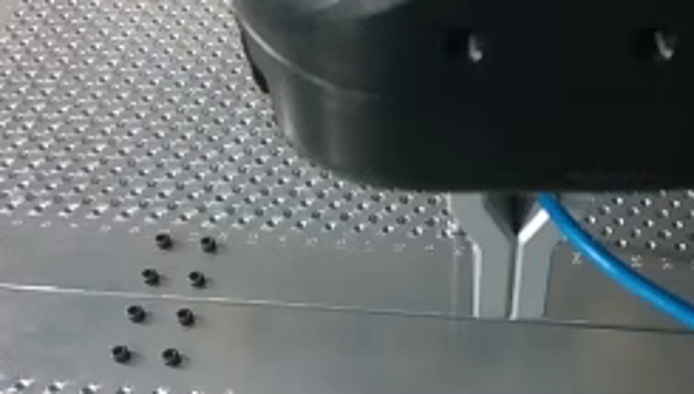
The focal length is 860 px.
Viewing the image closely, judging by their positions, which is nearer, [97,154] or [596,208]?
[596,208]

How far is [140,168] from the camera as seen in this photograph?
64.6cm

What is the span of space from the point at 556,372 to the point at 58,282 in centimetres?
32.2

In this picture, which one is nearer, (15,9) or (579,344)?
(579,344)

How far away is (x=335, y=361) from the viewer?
1.698 ft

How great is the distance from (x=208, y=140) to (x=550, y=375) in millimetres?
315

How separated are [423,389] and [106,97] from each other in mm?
362

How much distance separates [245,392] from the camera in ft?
1.665

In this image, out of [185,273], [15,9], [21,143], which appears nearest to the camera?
[185,273]

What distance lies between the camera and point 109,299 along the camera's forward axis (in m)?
0.564

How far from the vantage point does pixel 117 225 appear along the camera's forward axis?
23.95 inches

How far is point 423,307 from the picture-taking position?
541 millimetres

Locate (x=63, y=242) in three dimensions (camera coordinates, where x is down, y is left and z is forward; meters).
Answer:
(0.031, 0.187, 0.600)

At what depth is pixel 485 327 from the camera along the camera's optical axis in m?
0.526

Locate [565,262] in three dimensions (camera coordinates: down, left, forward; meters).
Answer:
(0.043, -0.145, 0.559)

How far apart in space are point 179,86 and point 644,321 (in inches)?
15.90

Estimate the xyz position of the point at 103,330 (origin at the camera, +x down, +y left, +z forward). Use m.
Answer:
(0.083, 0.149, 0.547)

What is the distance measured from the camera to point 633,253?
1.836ft

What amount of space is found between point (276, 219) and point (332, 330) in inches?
4.08

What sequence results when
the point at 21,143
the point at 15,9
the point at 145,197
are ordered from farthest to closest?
the point at 15,9 → the point at 21,143 → the point at 145,197

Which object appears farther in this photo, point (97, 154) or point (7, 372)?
point (97, 154)

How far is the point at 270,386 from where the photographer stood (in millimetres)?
509

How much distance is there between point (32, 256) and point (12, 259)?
0.012 m
